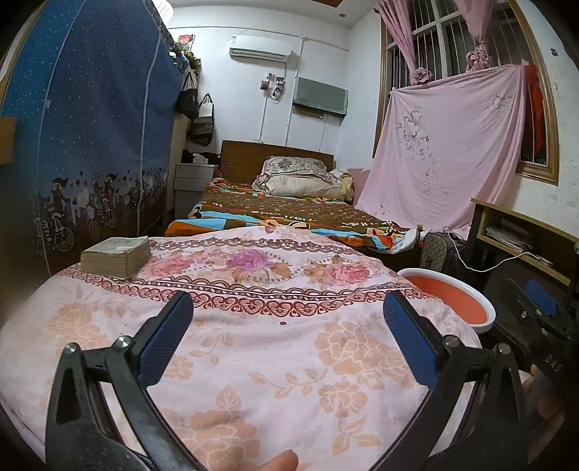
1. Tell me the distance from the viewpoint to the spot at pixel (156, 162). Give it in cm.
approximately 135.1cm
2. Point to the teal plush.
teal plush not visible
